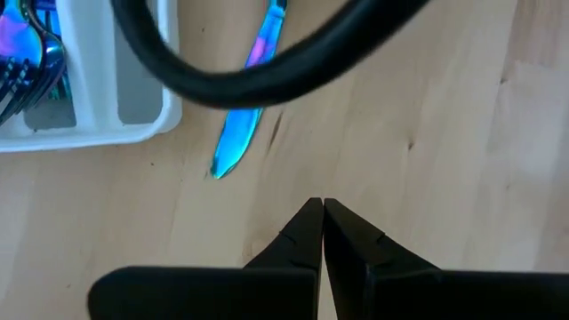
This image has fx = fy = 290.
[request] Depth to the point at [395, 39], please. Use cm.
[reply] It's 19.3 centimeters away.
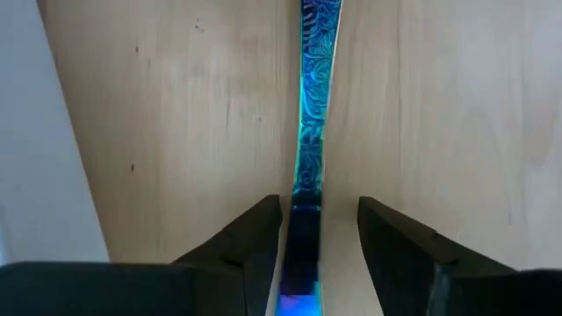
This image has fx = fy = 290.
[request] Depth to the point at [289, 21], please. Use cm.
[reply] It's 10.6 centimeters away.
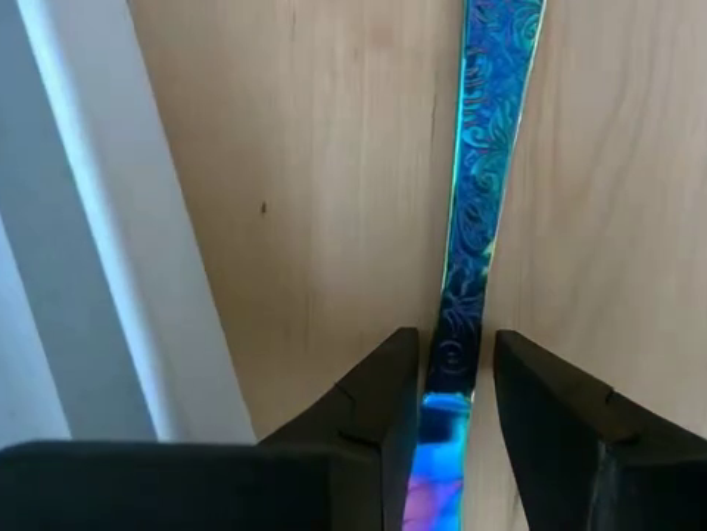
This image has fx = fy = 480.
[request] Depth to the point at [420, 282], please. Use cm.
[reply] It's 10.5 centimeters away.
